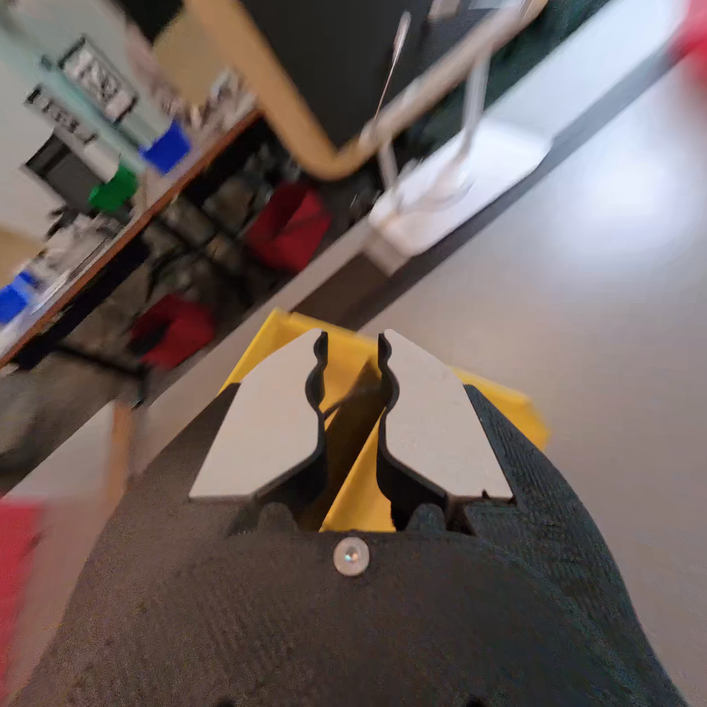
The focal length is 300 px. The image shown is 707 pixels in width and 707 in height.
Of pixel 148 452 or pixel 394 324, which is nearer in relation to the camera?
pixel 394 324

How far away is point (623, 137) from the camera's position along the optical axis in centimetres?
35.6

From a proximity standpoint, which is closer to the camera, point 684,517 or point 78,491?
point 684,517

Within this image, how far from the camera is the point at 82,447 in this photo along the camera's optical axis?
1.713 feet

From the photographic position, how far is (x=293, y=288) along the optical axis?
1.754 ft

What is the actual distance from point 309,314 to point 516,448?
0.433 m

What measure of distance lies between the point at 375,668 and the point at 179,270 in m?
3.170

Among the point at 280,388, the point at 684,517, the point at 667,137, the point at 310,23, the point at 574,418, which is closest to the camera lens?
the point at 280,388

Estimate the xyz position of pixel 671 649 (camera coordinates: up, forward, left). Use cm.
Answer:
(-18.1, 18.1, -19.4)

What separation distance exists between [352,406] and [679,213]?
1.209 feet

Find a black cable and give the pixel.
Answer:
(352, 417)

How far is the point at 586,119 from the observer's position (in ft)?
1.291

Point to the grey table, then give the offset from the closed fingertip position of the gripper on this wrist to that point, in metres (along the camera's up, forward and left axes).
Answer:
[574, 306], offset (0.038, 0.152, -0.221)

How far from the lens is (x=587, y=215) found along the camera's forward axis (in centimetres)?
33.1

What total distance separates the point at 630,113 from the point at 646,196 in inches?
5.72

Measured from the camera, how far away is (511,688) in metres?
0.038

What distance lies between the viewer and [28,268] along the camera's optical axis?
156.1 cm

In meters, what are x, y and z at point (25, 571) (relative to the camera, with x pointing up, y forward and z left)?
(-0.325, 0.442, 0.489)

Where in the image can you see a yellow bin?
[497, 397]

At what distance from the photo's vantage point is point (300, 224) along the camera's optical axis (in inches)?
63.16
